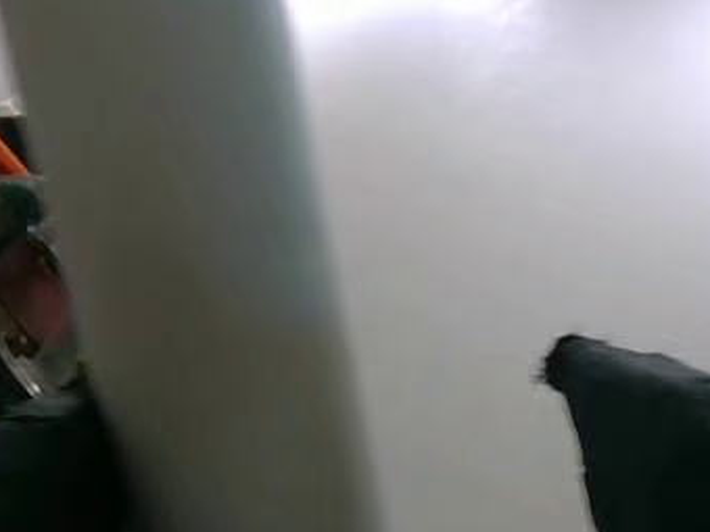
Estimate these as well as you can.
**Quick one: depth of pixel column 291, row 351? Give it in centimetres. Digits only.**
8.1

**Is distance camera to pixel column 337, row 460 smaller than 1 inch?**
no

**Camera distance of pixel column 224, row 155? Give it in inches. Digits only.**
3.0

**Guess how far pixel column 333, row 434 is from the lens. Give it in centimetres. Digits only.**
8.5

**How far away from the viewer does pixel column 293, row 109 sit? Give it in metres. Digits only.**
0.081

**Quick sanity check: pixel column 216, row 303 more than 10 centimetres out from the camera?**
no

